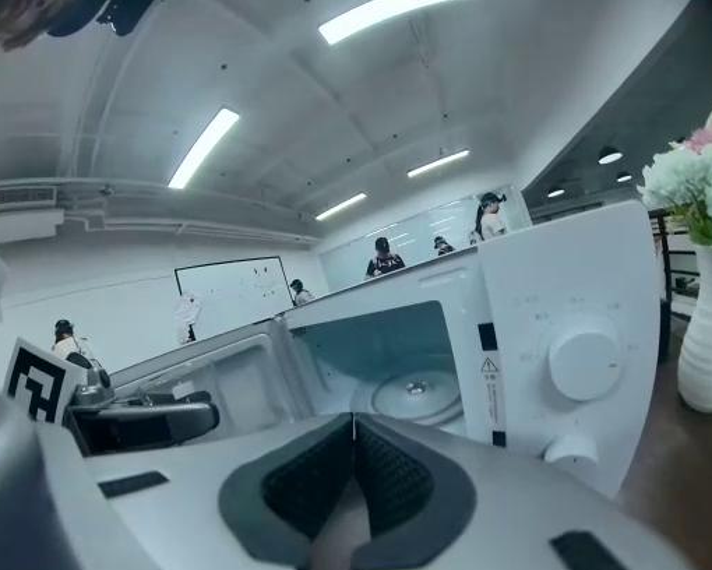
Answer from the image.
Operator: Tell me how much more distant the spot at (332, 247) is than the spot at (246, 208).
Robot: Something like 1.95 m.
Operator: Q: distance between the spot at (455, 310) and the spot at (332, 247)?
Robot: The distance is about 5.88 m.
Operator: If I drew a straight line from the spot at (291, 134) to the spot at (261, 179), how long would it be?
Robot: About 1.27 m apart.
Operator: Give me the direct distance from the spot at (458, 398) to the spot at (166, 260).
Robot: 4.08 m or so.
